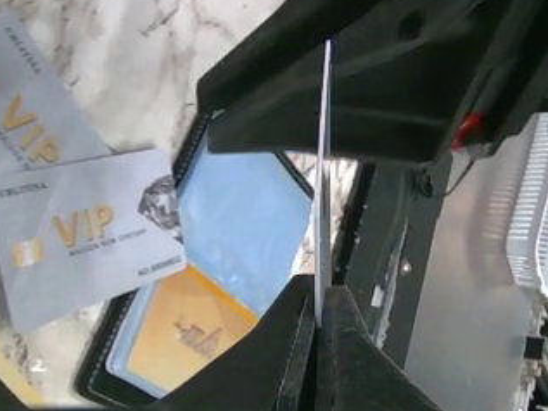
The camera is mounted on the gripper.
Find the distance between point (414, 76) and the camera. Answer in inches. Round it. 8 inches.
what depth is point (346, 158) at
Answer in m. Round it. Looks like 0.24 meters.
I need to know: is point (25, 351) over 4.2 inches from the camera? yes
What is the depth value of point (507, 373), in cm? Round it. Looks like 81 centimeters.
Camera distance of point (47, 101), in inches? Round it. It's 10 inches away.
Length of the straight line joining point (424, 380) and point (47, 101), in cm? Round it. About 43 centimeters.
